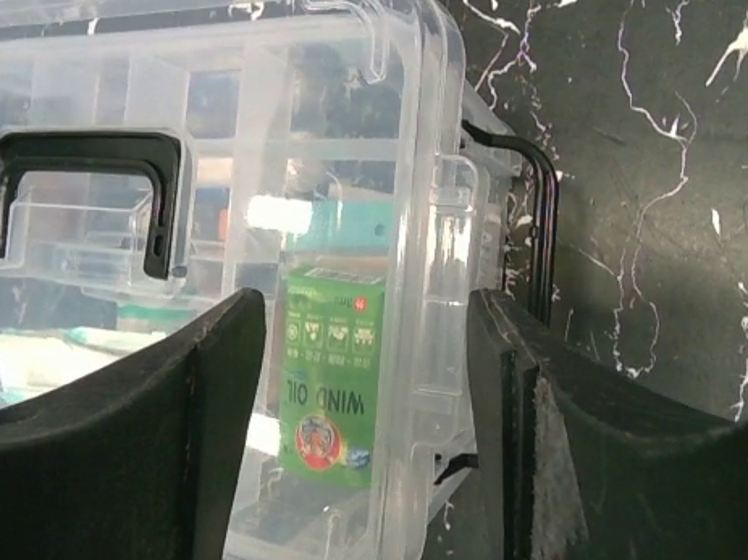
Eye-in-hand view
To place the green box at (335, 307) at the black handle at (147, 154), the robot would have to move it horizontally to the left in the image.
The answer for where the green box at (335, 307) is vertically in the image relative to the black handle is down.
